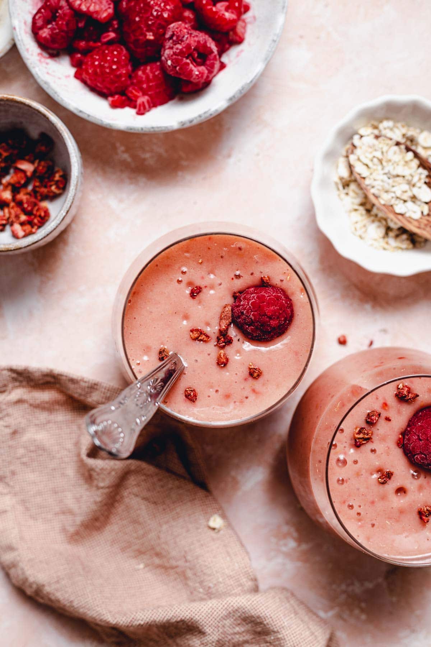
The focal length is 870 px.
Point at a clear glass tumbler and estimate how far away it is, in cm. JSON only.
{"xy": [178, 310], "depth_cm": 32.4}
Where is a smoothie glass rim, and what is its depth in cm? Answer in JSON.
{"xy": [198, 233], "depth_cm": 33.0}
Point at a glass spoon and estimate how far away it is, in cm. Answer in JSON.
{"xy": [131, 409], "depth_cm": 30.0}
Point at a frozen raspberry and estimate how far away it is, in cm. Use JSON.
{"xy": [189, 54], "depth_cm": 34.2}
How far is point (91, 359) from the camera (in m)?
0.373
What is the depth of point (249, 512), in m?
0.375
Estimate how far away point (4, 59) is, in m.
0.366
